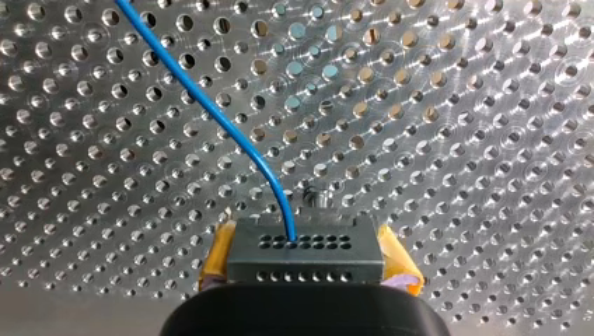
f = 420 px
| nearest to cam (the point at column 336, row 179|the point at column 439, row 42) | The point at column 439, row 42 |
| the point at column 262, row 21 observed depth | 0.227 meters |
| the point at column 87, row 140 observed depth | 0.261 meters |
